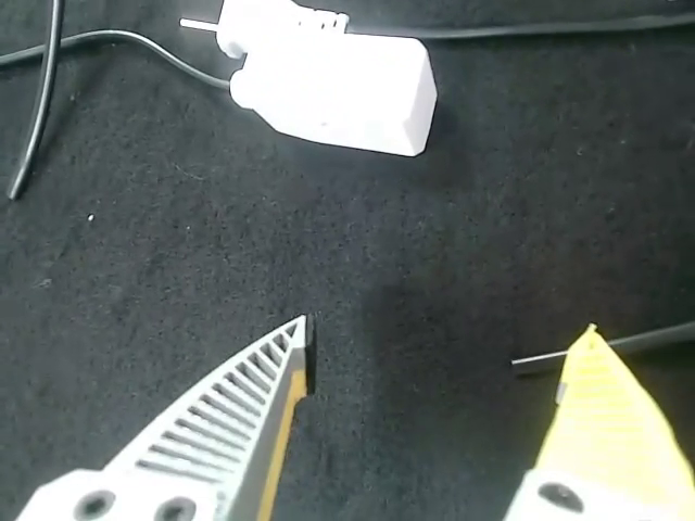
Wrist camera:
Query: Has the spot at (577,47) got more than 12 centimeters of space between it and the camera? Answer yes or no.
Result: yes
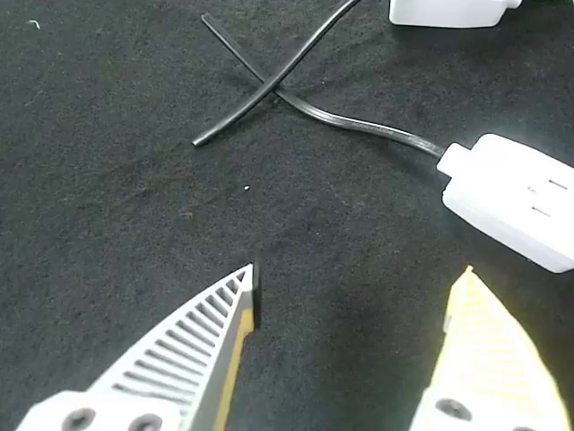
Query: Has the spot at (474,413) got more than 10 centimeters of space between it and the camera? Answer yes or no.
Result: no
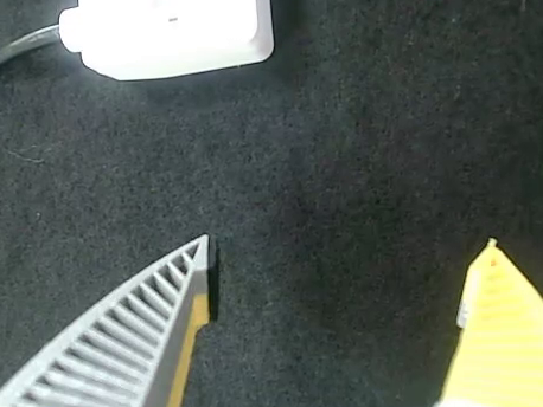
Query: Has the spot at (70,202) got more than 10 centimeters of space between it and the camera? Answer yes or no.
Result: yes
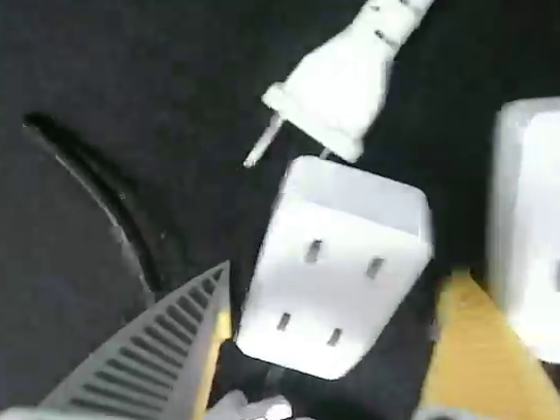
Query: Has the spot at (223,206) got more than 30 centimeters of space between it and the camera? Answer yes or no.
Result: no
